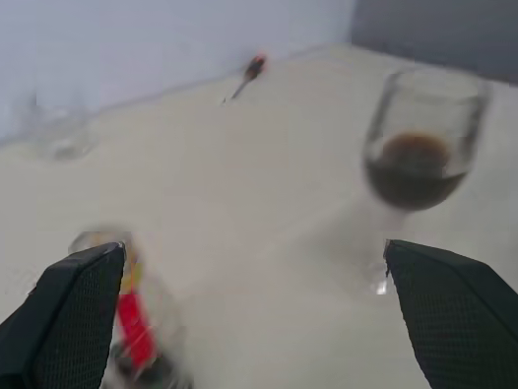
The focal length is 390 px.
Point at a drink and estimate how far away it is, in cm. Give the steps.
Pixel: (408, 176)
Edges: (383, 199), (445, 144)
Span in pixels = √((445 - 383)² + (199 - 144)²) = 83 px
Physical span ≈ 5.5 cm
Depth = focal length × physical span / span in pixels = 390 × 5.5 / 83 = 25.8 cm
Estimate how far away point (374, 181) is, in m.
0.288
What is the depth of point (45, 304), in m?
0.067
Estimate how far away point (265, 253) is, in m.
0.378
